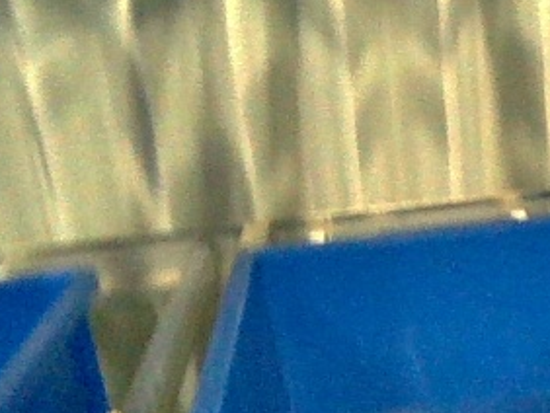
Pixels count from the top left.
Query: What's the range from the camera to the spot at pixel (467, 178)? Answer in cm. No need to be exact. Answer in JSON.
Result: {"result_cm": 98}
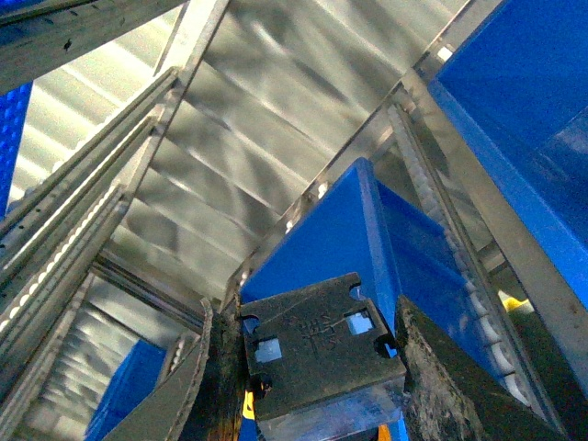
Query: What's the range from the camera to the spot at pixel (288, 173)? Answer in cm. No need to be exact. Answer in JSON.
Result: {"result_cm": 126}
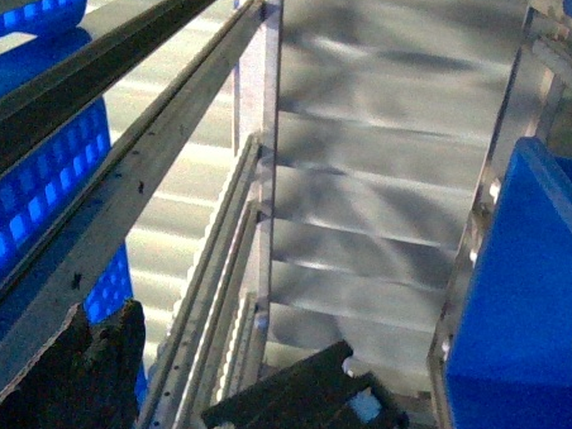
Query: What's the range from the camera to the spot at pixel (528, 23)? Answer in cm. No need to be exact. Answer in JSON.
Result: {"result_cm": 96}
